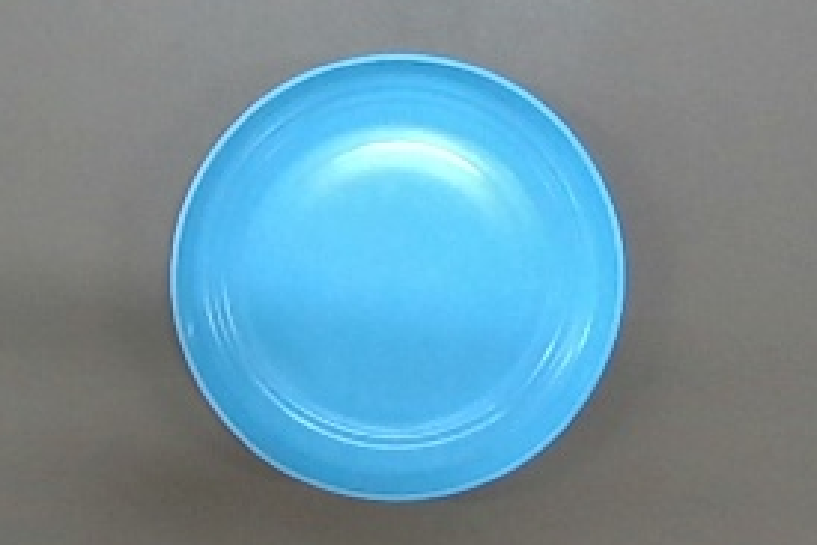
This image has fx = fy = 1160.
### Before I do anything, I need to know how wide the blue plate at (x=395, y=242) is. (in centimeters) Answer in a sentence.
The span of the blue plate at (x=395, y=242) from edge to edge is 19.7 cm.

